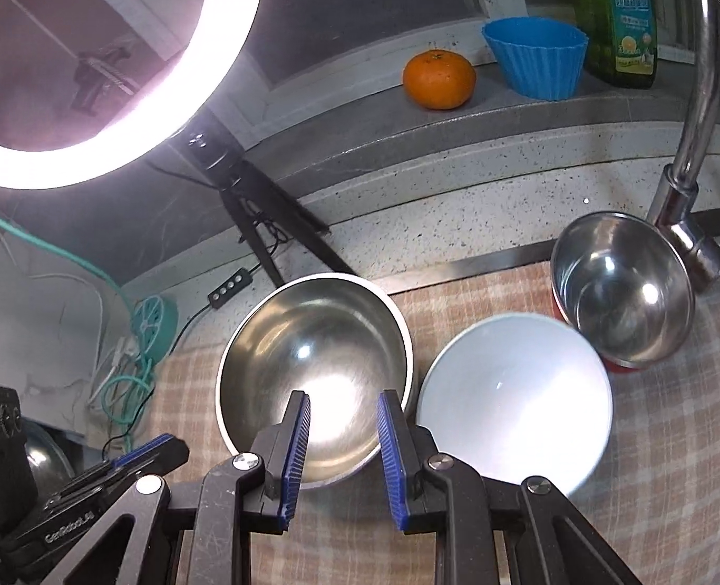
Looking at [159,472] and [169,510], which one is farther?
[159,472]

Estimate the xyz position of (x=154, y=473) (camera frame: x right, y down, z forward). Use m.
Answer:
(-0.121, 0.105, 0.142)

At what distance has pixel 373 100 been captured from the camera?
1.150 ft

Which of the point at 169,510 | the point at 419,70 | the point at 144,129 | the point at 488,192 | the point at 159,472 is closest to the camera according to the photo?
the point at 169,510

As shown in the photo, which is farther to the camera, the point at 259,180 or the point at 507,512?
the point at 259,180

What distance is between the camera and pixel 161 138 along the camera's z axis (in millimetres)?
180

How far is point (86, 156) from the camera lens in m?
0.155

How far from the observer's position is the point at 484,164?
0.313m

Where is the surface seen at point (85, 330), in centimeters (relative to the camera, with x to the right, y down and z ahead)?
(-48.7, 5.7, 42.5)

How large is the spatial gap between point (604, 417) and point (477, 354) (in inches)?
3.32

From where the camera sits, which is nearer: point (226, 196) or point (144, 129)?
point (144, 129)

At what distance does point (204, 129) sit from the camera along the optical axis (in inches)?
8.08

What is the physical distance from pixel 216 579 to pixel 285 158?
395 mm

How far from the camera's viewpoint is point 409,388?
0.538 feet

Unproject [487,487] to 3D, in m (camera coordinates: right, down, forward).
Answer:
(0.034, 0.050, 0.069)

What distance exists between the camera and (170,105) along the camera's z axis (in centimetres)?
16.1

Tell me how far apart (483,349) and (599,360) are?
70 mm

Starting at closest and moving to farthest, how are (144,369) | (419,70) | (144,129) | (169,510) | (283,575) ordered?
(169,510), (144,129), (283,575), (419,70), (144,369)

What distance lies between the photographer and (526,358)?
6.72 inches

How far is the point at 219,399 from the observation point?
21.0 centimetres

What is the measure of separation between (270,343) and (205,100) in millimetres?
186

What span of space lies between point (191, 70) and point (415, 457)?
0.226m

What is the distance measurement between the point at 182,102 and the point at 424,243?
25.7 cm
